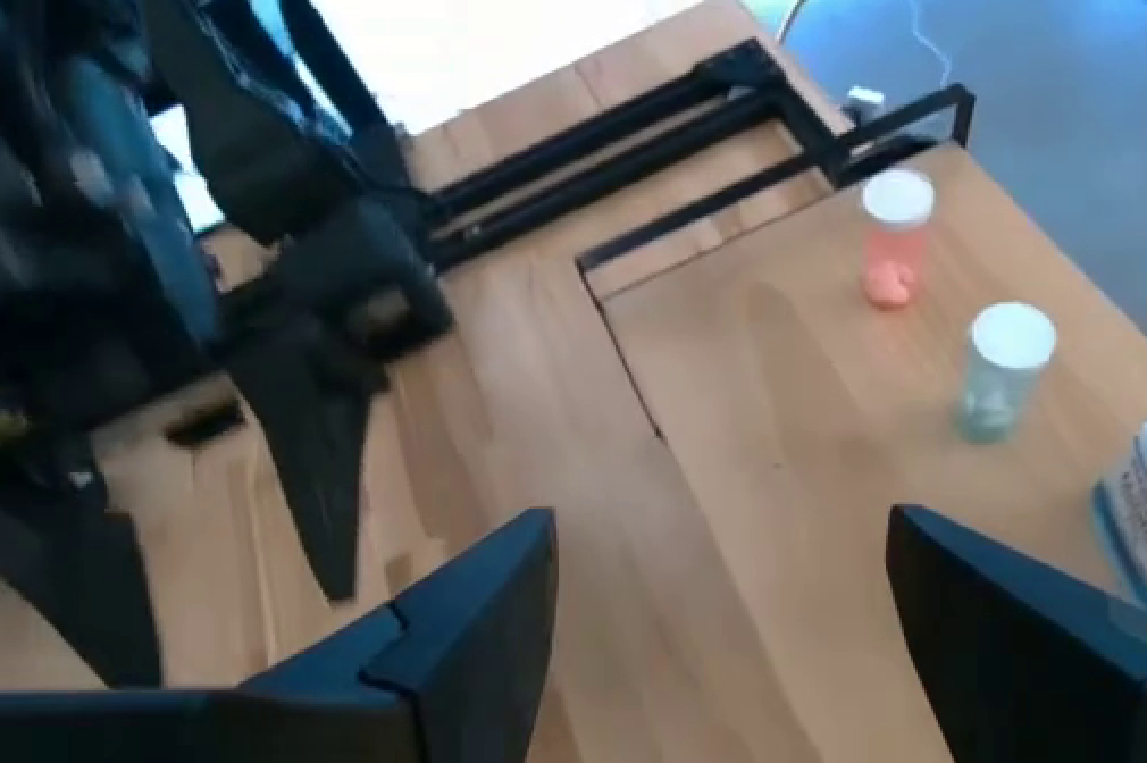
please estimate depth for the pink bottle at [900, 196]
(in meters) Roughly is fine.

0.28 meters

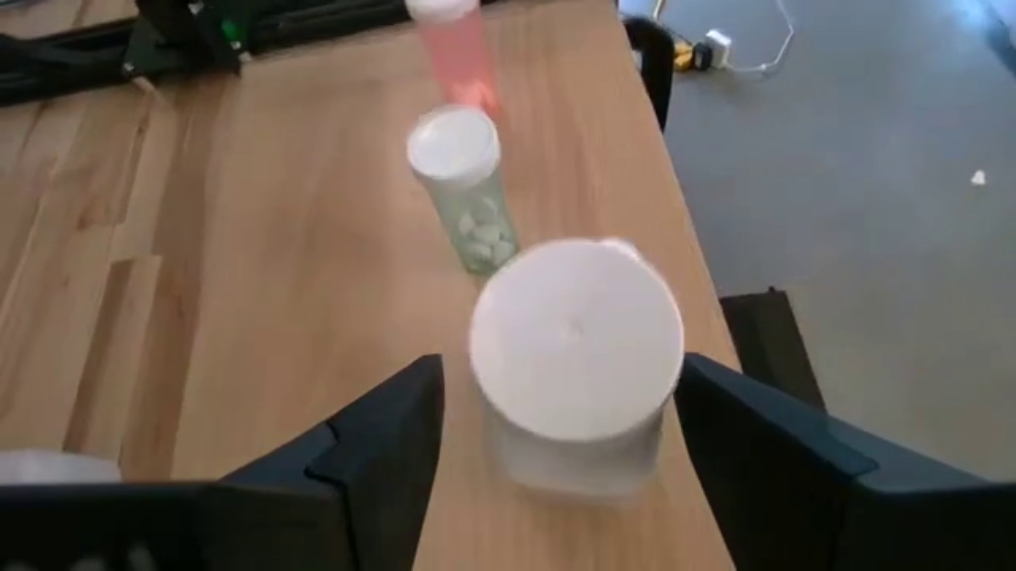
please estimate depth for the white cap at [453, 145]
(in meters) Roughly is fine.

0.15 meters

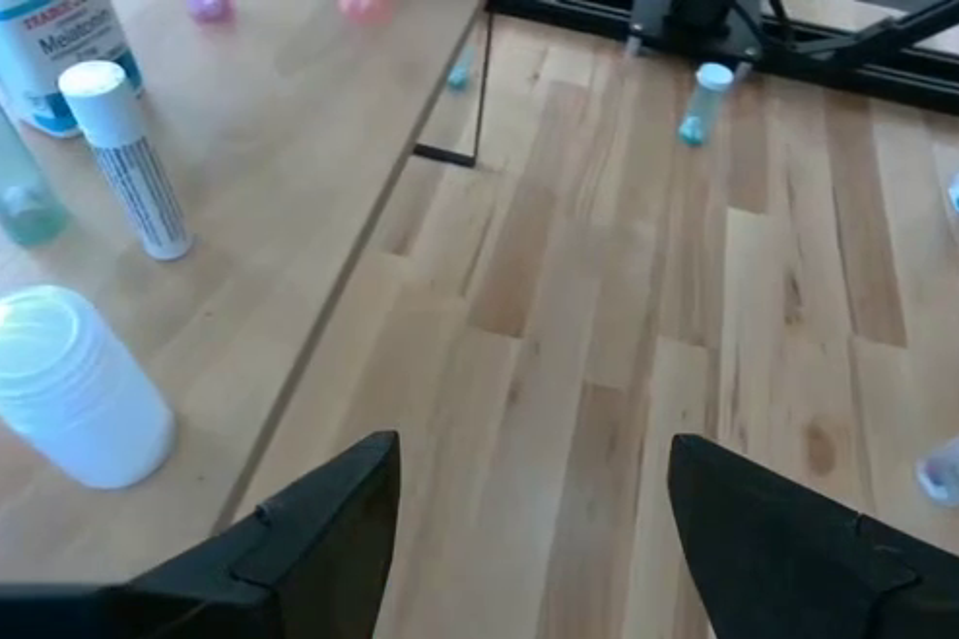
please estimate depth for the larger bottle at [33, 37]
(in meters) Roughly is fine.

0.24 meters

